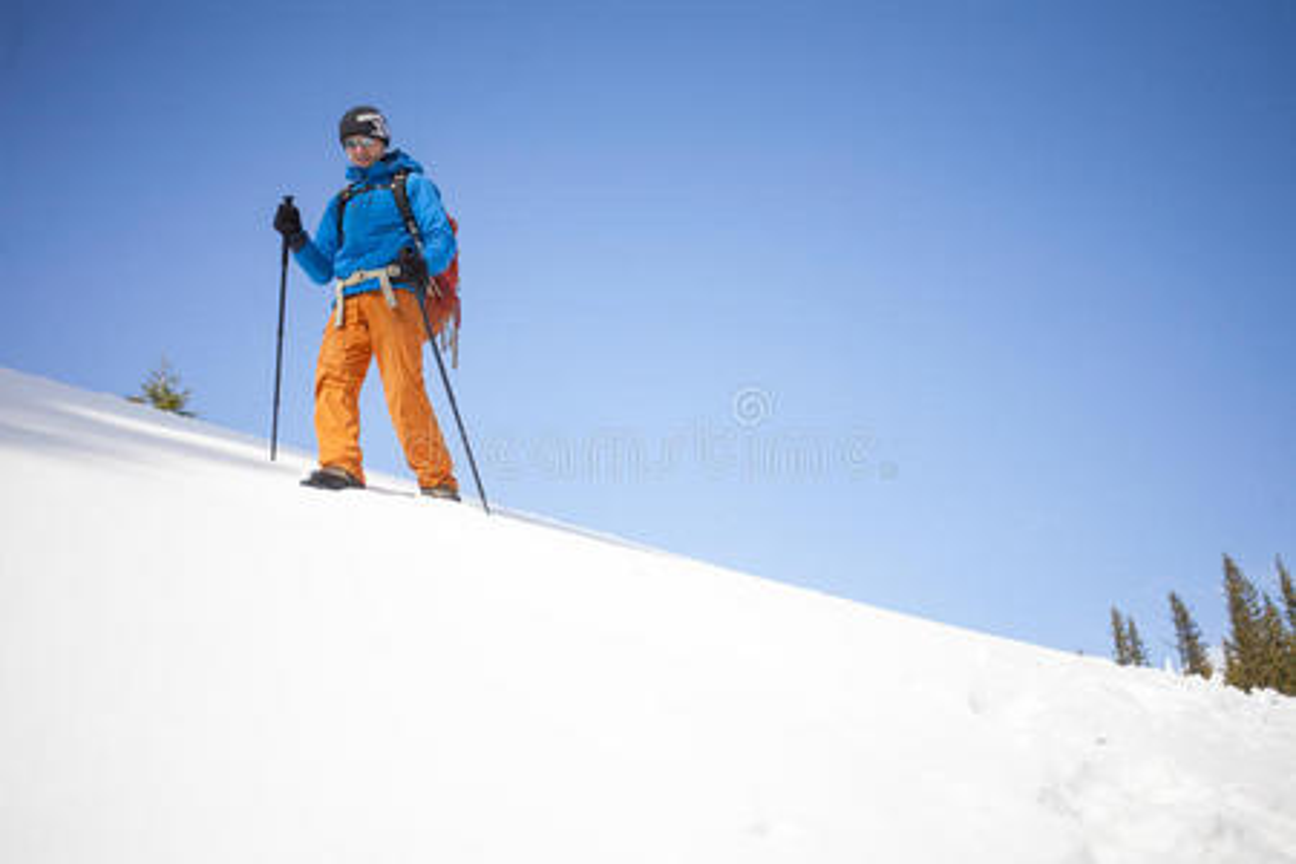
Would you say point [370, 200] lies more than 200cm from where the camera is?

Yep

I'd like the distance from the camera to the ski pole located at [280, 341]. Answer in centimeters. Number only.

406.0

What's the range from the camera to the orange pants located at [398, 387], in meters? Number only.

3.646

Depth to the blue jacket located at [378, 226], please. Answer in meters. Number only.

3.736

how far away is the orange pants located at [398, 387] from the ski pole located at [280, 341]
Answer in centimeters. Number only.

85.5

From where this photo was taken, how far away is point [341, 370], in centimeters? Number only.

363.8

